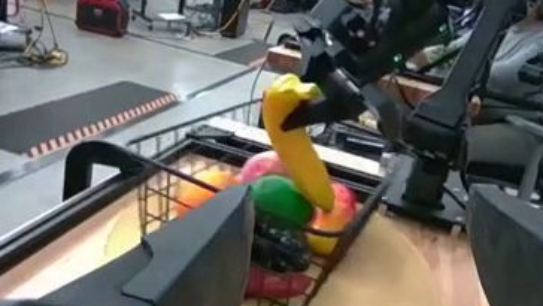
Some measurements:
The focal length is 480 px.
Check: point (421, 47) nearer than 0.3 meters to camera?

no

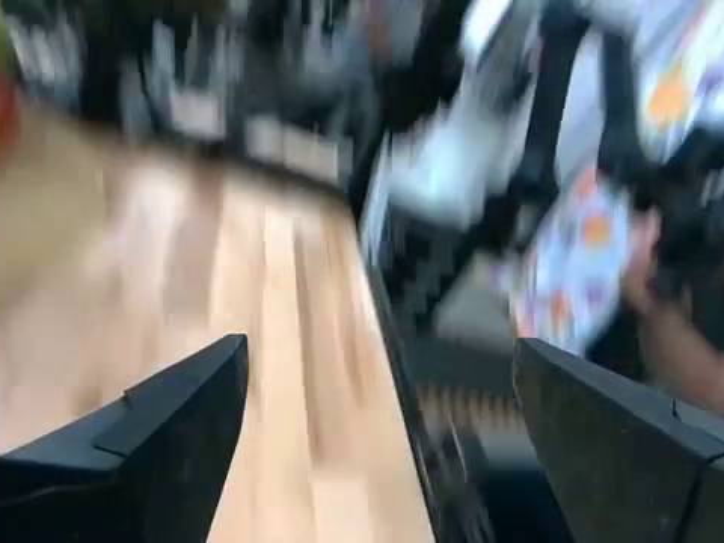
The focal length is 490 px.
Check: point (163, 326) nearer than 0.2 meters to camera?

no

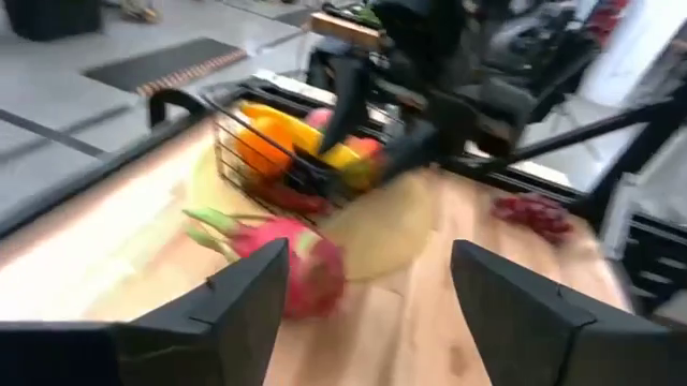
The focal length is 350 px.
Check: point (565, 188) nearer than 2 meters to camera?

yes

